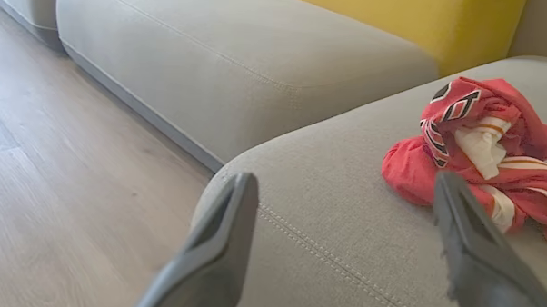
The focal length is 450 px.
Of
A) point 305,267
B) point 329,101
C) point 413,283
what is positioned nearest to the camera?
point 413,283

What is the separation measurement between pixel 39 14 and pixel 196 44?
92.8cm

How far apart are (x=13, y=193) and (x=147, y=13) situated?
49.7cm

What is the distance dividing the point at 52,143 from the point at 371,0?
0.92m

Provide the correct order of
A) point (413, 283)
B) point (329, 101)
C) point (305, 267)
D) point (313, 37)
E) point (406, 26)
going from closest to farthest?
point (413, 283), point (305, 267), point (329, 101), point (313, 37), point (406, 26)

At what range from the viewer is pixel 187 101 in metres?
1.02

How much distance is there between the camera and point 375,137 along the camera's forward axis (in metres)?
0.59

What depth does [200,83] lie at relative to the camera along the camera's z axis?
96.9 cm

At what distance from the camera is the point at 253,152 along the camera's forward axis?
590mm

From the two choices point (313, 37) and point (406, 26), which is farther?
point (406, 26)

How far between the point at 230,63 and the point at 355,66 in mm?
253

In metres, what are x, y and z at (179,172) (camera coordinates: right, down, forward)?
(-0.221, 0.043, 1.134)

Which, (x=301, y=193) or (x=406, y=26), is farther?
(x=406, y=26)

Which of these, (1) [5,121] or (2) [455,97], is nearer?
(2) [455,97]

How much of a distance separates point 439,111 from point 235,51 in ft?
1.91

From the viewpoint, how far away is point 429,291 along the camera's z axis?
38.6 cm

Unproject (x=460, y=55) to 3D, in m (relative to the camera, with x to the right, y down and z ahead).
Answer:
(0.487, -0.258, 1.105)

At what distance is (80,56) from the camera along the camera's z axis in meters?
1.46

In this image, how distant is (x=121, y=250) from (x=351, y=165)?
55.0cm

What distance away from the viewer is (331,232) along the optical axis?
456mm

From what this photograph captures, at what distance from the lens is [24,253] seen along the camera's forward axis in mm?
885

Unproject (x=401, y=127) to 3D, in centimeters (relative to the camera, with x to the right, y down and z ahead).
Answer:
(17.8, -3.6, 60.9)

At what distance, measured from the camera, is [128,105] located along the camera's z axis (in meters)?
1.29
